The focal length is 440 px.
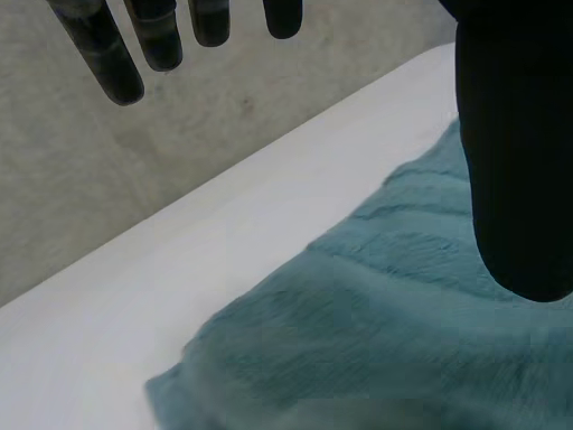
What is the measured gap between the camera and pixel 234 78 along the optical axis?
2.253 ft

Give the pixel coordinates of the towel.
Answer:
(410, 371)

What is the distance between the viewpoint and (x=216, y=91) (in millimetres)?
674

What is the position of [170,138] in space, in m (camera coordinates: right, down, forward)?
(-0.169, -0.112, 0.645)

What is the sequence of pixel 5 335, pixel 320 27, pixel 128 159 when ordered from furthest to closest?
pixel 320 27, pixel 128 159, pixel 5 335

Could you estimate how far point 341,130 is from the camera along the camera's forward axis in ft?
2.160

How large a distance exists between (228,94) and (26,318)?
0.409 m

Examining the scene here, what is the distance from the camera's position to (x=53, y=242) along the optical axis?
58.0 cm

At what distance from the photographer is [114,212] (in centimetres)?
61.7

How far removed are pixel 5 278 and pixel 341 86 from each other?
1.970 feet

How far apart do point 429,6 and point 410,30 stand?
0.260ft

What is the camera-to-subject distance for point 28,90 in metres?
0.548

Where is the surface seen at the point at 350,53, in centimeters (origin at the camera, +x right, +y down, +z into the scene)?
(11.9, -29.8, 79.9)

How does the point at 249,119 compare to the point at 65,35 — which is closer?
the point at 65,35

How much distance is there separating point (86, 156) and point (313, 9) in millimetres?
446

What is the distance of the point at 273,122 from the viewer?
73.0 centimetres

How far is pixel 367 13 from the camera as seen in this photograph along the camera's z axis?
2.653 feet

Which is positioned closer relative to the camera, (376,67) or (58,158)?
(58,158)
